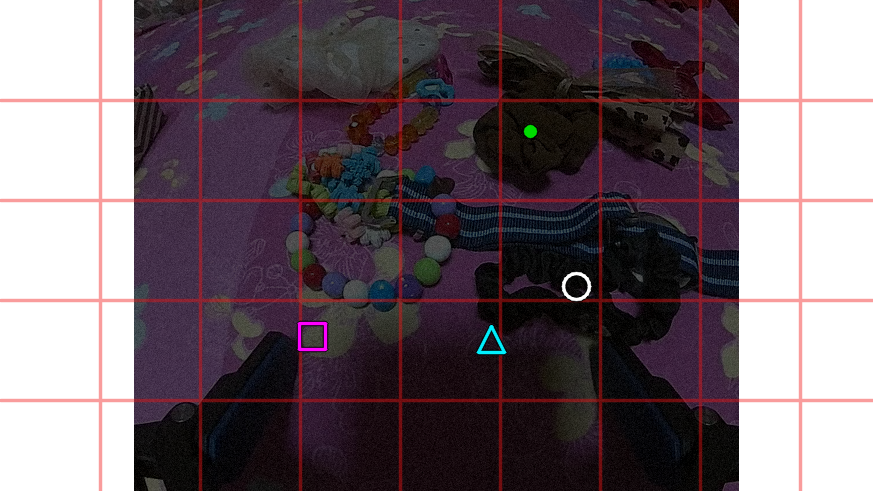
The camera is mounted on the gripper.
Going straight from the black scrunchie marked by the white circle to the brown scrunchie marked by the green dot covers 7 centimeters.
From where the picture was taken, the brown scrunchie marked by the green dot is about 14 centimeters away.
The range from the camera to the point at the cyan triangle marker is 12 centimeters.
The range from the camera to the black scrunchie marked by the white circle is 12 centimeters.
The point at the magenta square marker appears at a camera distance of 12 centimeters.
